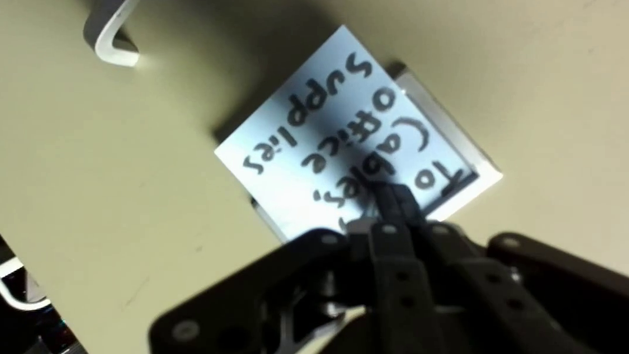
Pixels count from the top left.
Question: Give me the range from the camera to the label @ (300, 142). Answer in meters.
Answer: 0.177 m

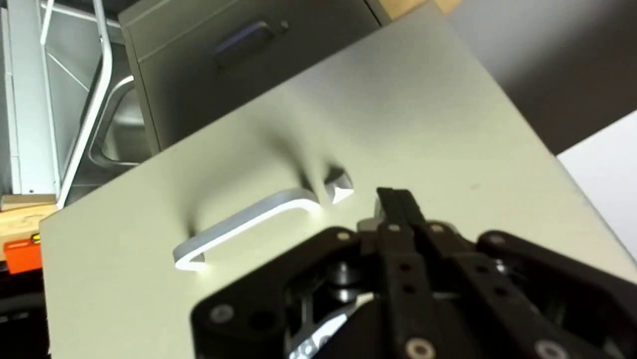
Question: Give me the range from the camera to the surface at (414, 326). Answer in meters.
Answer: 0.074 m

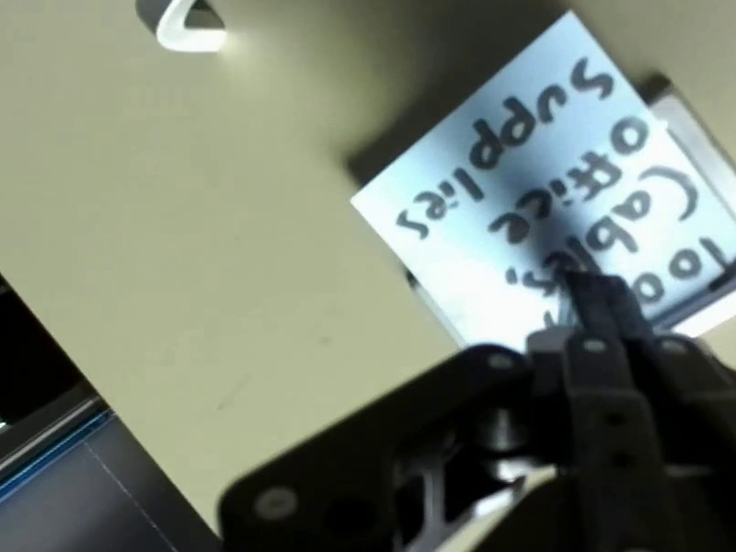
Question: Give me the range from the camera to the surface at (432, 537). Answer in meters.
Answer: 0.107 m

